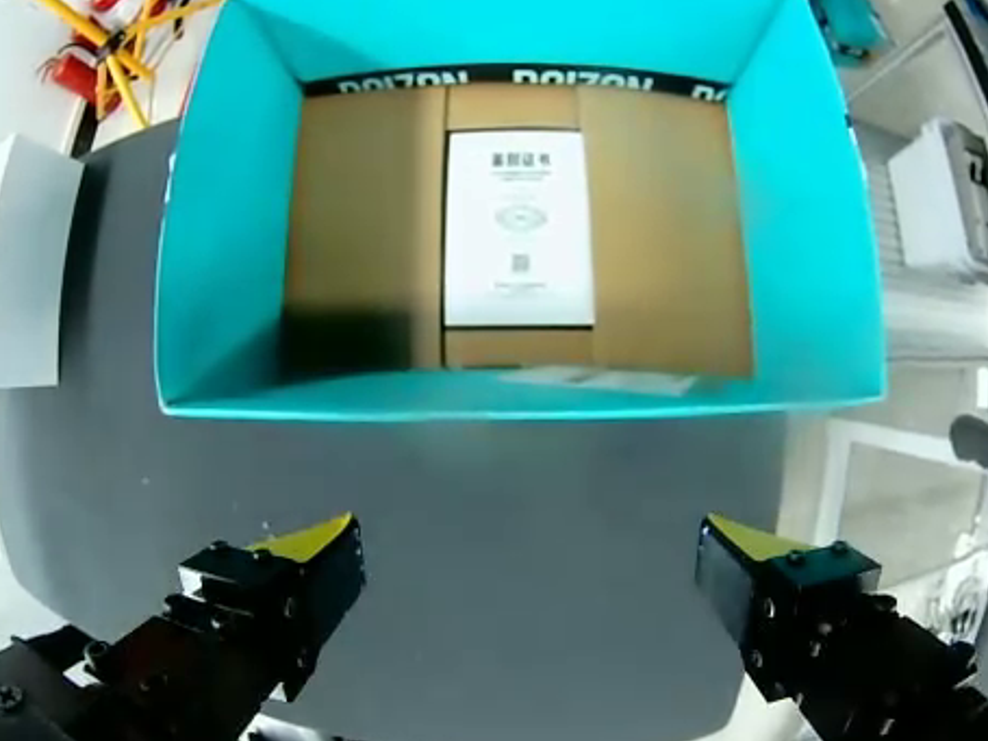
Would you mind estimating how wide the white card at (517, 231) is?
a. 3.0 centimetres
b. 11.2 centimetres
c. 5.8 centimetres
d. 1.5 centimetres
b. 11.2 centimetres
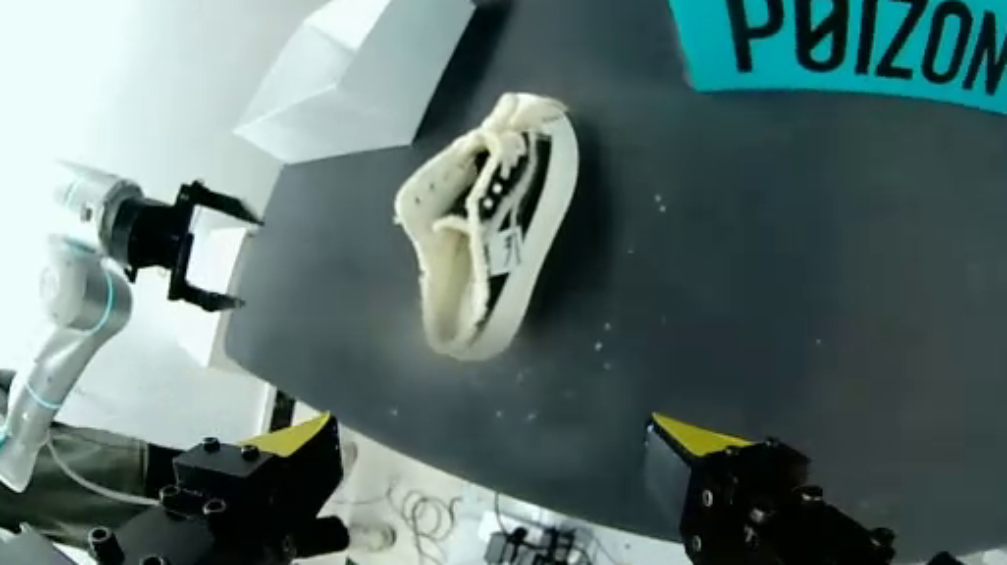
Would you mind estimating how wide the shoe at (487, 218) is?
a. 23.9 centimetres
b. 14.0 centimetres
b. 14.0 centimetres
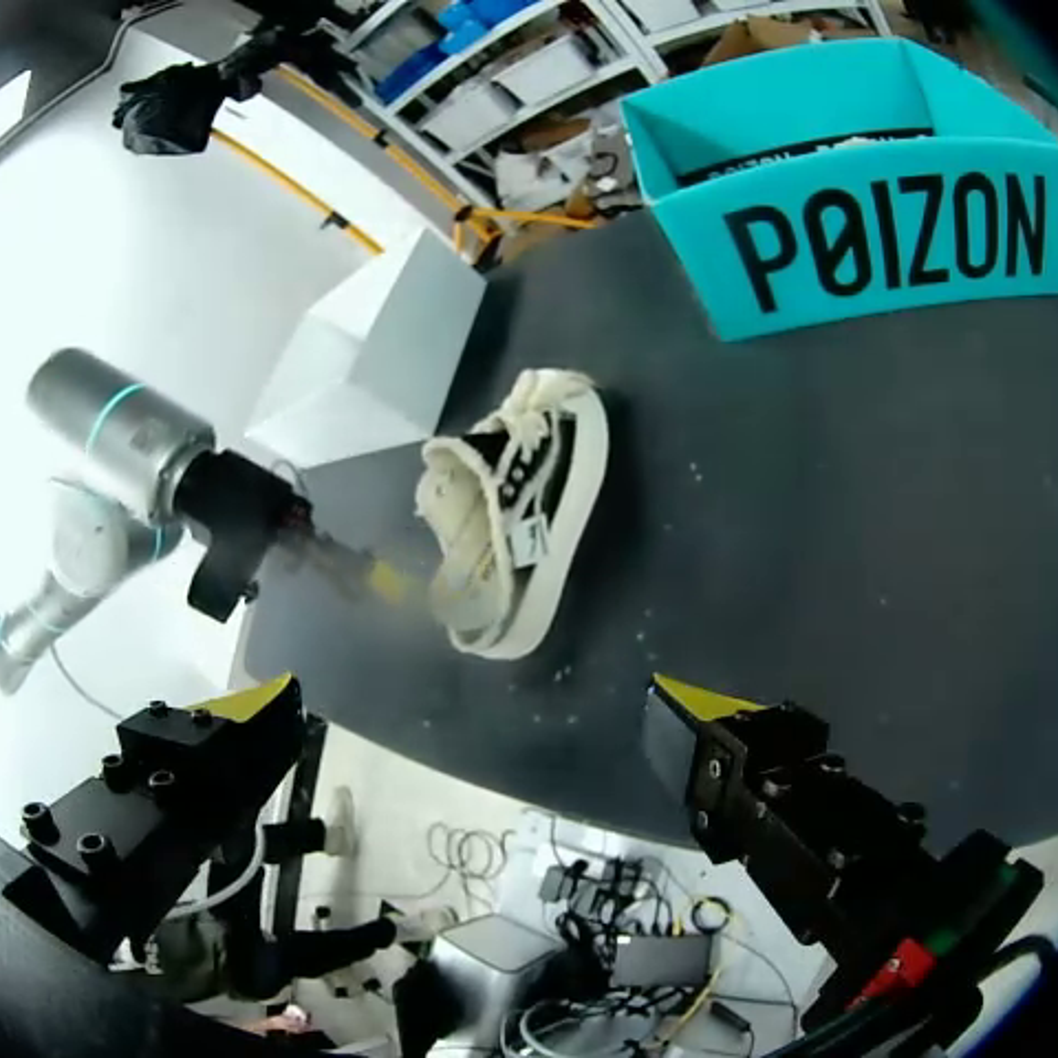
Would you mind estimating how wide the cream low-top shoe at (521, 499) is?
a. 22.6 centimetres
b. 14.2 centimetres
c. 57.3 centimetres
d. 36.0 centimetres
b. 14.2 centimetres
